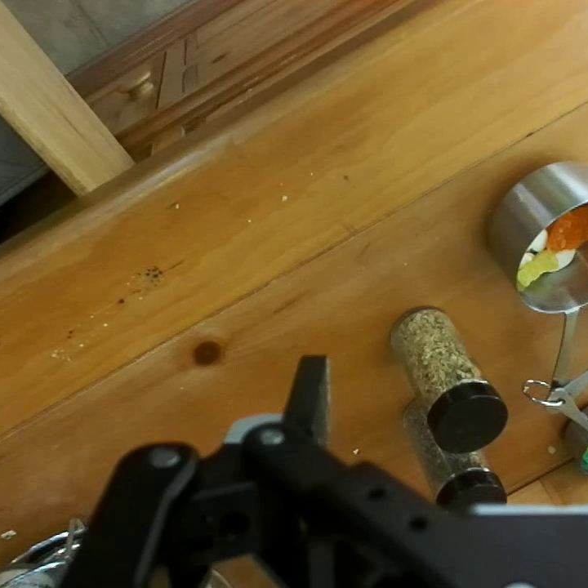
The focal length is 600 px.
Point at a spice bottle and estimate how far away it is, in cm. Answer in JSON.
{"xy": [461, 405], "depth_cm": 32.6}
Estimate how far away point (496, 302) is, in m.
0.407
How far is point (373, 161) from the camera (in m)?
0.328
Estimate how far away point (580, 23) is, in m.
0.316
